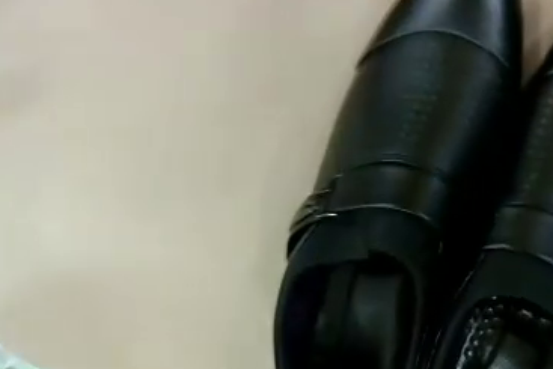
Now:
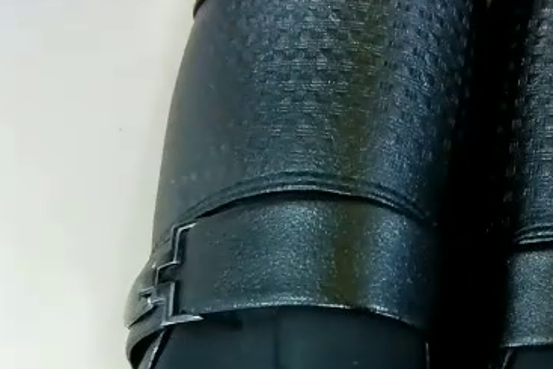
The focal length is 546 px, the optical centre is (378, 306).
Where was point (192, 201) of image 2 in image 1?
[342, 163]
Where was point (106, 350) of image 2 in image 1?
[260, 265]
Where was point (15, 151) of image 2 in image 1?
[229, 129]
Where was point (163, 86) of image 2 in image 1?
[332, 109]
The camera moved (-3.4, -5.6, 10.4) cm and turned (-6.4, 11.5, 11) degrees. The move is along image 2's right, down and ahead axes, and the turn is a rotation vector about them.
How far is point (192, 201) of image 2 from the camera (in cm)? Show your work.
Same point in image 1: (342, 163)
Lens distortion: too large to triangulate
Depth ≈ 11.3 cm
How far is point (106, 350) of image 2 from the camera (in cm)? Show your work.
Same point in image 1: (260, 265)
Lens distortion: too large to triangulate
Depth ≈ 19.7 cm
